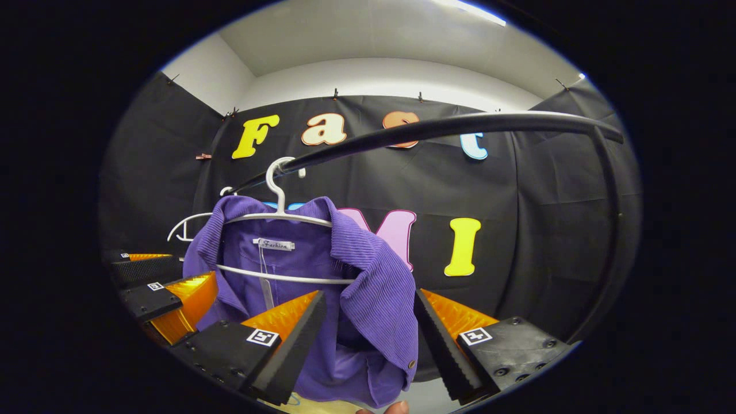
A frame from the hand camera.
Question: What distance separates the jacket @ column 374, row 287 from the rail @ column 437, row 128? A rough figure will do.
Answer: 224 millimeters

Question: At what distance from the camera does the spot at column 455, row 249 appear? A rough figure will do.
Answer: 660 millimeters

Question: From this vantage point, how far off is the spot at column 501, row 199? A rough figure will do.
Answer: 718 millimeters

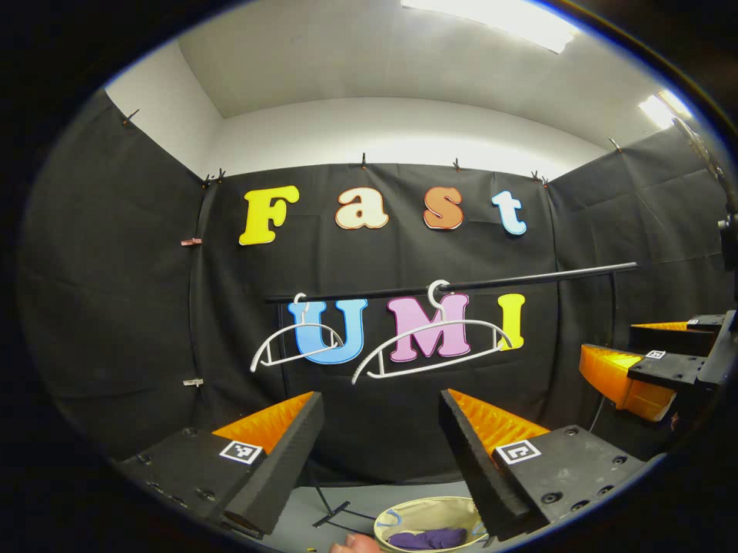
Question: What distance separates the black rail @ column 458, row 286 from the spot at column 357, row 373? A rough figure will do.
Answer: 270 millimeters

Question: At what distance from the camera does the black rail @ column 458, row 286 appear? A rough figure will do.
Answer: 454 millimeters

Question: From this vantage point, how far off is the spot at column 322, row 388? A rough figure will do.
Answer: 904 millimeters

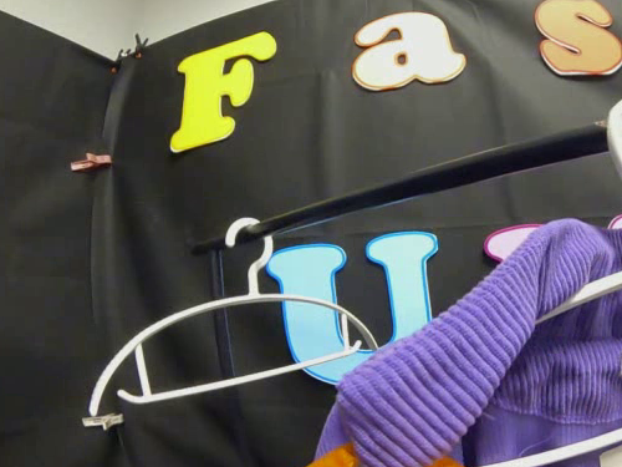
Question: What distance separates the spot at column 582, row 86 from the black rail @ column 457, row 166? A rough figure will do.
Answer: 654 millimeters

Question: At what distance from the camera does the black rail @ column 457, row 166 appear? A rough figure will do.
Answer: 210 millimeters

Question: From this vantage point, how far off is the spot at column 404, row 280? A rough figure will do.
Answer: 662 millimeters

